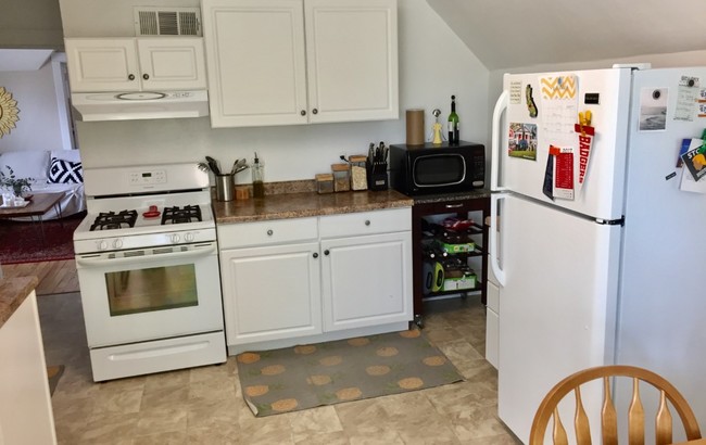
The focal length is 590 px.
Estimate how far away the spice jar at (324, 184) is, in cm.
386.7
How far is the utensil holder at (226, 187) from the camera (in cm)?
373.4
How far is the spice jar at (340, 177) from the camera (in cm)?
389.5
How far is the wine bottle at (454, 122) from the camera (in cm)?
405.1
